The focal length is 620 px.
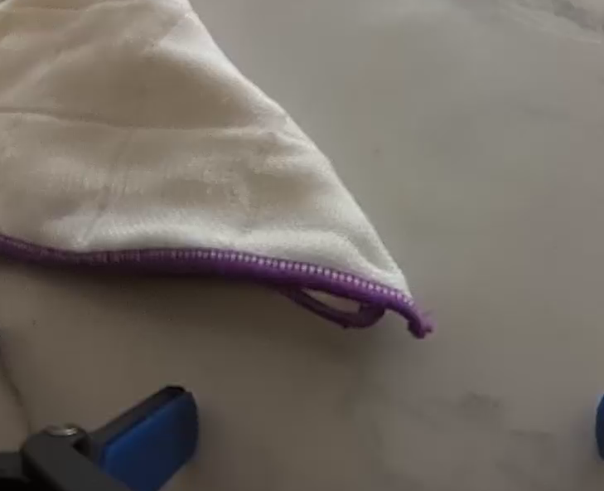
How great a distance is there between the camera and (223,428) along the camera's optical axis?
0.522 feet

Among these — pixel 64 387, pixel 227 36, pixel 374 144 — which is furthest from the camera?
pixel 227 36

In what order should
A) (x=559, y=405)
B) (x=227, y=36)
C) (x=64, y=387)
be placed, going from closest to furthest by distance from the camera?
1. (x=559, y=405)
2. (x=64, y=387)
3. (x=227, y=36)

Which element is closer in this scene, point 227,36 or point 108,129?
point 108,129

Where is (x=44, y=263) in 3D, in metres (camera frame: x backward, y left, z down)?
(-0.187, 0.083, 0.006)

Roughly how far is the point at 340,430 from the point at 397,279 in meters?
0.042

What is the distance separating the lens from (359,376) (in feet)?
0.527

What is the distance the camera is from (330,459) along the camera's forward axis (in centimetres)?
15.2

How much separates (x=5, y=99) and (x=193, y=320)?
122 mm

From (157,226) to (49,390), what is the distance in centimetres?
6.0

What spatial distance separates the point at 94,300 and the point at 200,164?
52 millimetres

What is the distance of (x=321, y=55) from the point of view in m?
0.211

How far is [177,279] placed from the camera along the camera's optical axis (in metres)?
0.180

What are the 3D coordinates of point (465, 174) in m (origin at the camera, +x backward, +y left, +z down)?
(-0.183, -0.049, -0.022)

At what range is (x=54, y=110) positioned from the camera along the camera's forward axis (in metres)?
0.205

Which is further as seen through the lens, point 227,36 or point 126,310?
point 227,36

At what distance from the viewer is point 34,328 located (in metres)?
0.180

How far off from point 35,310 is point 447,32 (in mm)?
169

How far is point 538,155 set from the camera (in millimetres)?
182

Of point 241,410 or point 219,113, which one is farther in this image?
point 219,113

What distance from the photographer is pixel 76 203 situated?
183 mm

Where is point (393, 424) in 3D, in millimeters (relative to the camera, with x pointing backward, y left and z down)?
(-154, -23, 46)

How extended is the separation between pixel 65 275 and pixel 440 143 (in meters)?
0.125
